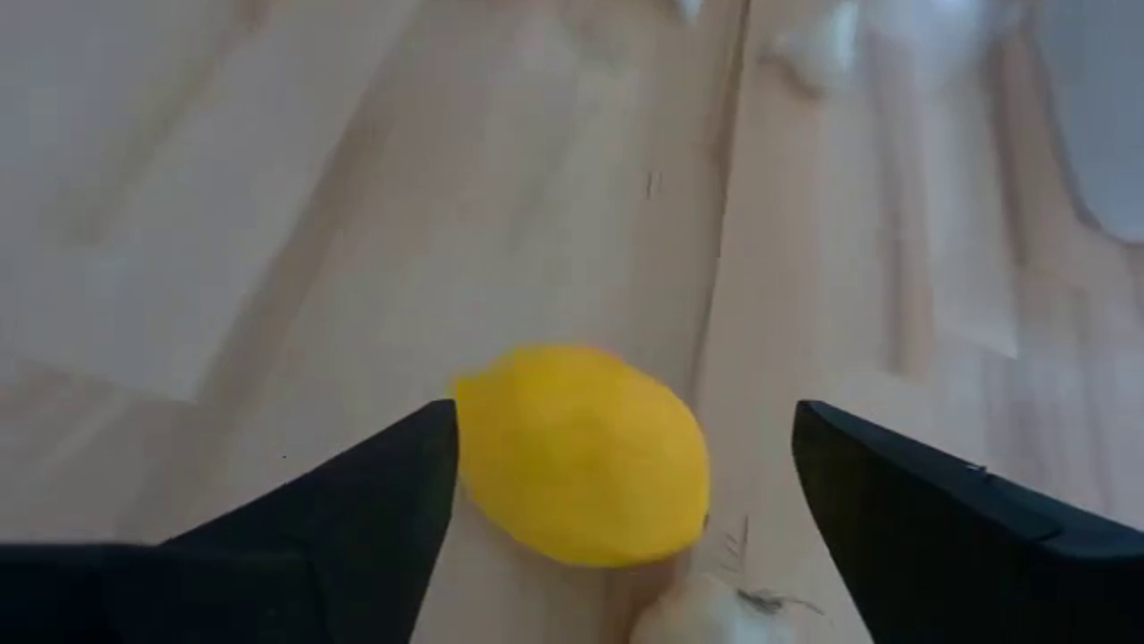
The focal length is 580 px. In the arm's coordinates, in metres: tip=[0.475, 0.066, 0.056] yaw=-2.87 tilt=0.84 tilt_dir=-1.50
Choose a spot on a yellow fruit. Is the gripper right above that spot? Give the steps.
Yellow fruit: pixel (581, 437)
Where the gripper would land: (605, 452)
Gap right in the picture ≈ -0.006 m
Gap up in the picture ≈ 0.003 m
Picture right, in the arm's axes = (cos(yaw), sin(yaw)) = (cos(-2.87), sin(-2.87)) = (-0.963, -0.268)
Picture up, in the arm's axes = (-sin(yaw), cos(yaw)) = (0.268, -0.963)
Move = gap right × picture right + gap up × picture up = -0.006 × (-0.963, -0.268) + 0.003 × (0.268, -0.963) = (0.007, -0.001) m
New position = tip + move = (0.475, 0.066) + (0.007, -0.001) = (0.482, 0.065) m
Length of the move = √(0.007² + (-0.001)²) = 0.007 m
Lined up (within 0.02 m)? 0.007 < 0.02, so yes
